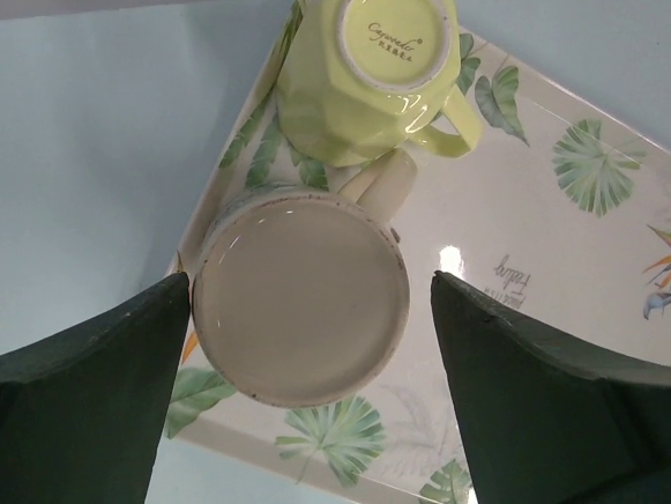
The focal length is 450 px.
I need to know which of the upside-down beige mug at (295, 319) and the tray at (543, 250) is farther from the camera. Answer in a sentence. Between the upside-down beige mug at (295, 319) and the tray at (543, 250), the greater distance from the camera belongs to the tray.
Let me know whether the upside-down beige mug at (295, 319) exceeds 5 centimeters in width. (yes/no) yes
Distance of the upside-down beige mug at (295, 319) relative to the tray at (543, 250)? Answer in a sentence. The vector from the tray at (543, 250) to the upside-down beige mug at (295, 319) has a length of 23.5 centimeters.
